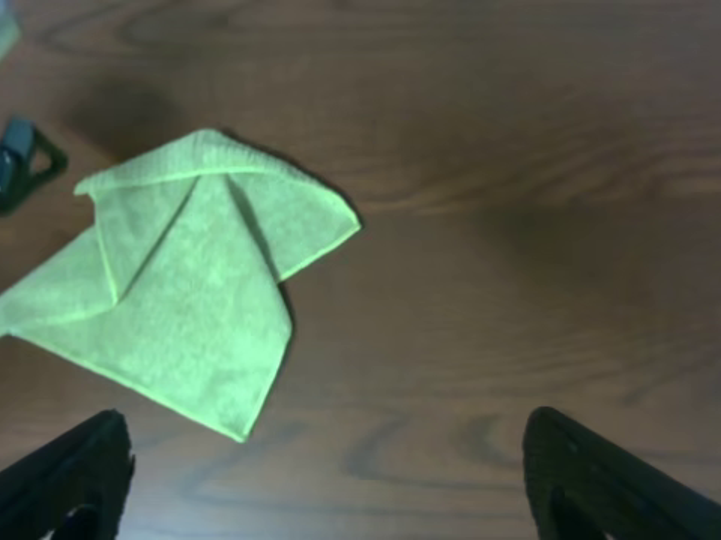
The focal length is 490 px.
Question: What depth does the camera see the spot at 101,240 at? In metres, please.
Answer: About 0.416 metres.

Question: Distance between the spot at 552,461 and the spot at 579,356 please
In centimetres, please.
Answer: I'd say 36.9 centimetres.

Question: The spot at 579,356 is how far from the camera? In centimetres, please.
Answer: About 42.3 centimetres.

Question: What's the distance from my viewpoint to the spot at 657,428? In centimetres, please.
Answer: 40.8 centimetres, roughly.

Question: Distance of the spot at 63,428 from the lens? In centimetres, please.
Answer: I'd estimate 39.6 centimetres.

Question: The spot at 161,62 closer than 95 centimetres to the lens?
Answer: Yes.

